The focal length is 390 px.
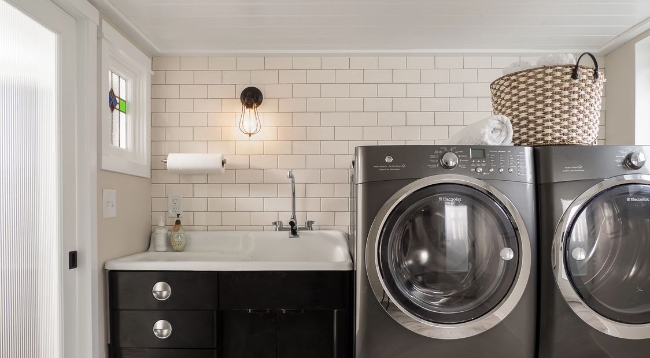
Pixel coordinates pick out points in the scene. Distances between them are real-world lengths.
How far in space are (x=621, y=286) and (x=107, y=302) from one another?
225 cm

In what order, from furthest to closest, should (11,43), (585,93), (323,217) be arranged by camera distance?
(323,217) > (585,93) > (11,43)

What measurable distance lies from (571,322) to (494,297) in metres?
0.30

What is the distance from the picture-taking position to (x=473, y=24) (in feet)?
6.88

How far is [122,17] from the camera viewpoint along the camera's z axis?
198 centimetres

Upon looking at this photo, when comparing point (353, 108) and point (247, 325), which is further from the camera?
point (353, 108)

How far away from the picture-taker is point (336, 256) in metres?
2.34

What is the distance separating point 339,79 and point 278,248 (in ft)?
3.68

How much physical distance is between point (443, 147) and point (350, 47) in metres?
1.09

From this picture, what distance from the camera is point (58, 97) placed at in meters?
1.63

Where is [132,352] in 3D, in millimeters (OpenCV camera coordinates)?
(-912, 825, 1862)

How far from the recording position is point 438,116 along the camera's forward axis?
2.48 metres

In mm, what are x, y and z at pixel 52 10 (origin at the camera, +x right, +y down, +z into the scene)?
(-1112, -691, 1604)

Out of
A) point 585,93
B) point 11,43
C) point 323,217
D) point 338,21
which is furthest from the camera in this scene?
point 323,217

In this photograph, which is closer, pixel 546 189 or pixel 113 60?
pixel 546 189

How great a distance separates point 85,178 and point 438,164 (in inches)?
60.5

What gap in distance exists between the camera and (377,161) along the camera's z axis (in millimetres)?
1610

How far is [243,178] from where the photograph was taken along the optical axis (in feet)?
8.05

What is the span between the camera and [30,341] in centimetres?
150

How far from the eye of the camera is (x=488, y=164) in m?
1.60

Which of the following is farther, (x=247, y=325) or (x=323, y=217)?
(x=323, y=217)

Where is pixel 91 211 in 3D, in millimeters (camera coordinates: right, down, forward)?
(-1050, 144, 1762)

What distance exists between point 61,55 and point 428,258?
1.75m
